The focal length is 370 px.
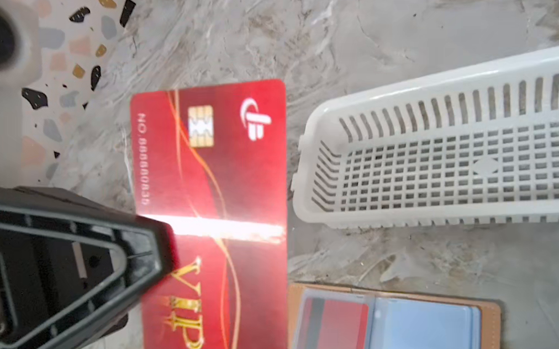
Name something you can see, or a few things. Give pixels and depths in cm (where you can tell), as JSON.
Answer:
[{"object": "white slotted basket", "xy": [462, 218]}, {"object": "red credit card", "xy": [227, 180], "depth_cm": 11.3}]

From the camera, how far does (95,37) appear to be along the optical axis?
771 millimetres

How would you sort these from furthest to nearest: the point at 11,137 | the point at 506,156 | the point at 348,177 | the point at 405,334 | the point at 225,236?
1. the point at 348,177
2. the point at 506,156
3. the point at 405,334
4. the point at 11,137
5. the point at 225,236

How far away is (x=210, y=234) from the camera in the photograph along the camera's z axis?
0.115m

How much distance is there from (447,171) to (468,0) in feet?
0.532

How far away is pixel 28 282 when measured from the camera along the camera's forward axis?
136 mm

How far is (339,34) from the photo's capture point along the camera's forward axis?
0.422 m

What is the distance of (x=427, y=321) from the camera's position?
0.232 meters

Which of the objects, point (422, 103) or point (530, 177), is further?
point (422, 103)

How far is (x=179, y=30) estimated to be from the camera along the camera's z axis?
2.062 feet

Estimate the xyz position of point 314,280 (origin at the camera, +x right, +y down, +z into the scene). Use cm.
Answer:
(3.0, 8.4, 30.1)

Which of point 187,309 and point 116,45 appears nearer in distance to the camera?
point 187,309

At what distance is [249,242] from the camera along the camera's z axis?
110mm

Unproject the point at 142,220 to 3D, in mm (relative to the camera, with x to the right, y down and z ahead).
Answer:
(-44, 15, 121)

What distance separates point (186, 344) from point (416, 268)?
0.195 m

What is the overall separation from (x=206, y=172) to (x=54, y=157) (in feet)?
2.342

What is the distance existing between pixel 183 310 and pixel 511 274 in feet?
0.700

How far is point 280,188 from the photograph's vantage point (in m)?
0.107
